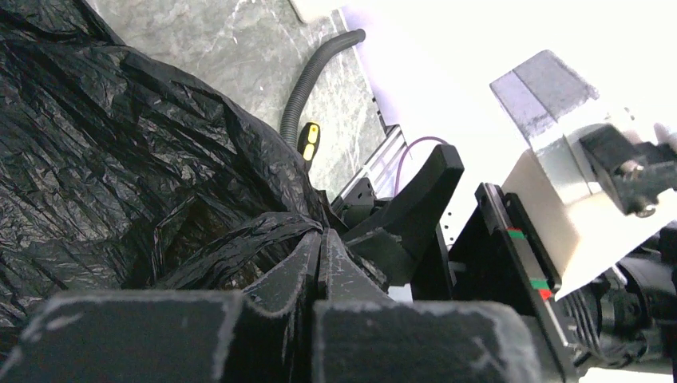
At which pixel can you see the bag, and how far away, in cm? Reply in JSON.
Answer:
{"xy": [120, 159], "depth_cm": 27.1}

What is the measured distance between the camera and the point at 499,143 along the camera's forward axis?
0.682m

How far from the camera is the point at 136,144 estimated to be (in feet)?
0.879

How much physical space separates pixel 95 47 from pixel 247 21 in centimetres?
24.1

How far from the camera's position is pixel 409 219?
0.180 meters

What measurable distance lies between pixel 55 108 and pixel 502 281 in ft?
1.066

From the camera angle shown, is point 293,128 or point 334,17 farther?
point 334,17

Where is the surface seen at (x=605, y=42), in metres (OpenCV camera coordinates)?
(0.400, -0.226, 0.509)

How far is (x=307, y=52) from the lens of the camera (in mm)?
549

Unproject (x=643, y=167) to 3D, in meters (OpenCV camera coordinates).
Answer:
(0.088, -0.007, 0.098)

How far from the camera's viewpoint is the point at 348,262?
10.1cm

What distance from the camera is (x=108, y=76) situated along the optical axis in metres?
0.260

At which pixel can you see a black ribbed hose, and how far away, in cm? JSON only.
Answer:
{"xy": [307, 80], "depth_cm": 52.2}

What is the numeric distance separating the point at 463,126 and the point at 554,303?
25.01 inches

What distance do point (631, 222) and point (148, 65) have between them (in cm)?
30.6

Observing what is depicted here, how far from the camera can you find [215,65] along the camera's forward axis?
0.416 m

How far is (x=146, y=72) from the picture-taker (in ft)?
0.859

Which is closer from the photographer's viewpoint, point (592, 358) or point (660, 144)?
point (660, 144)
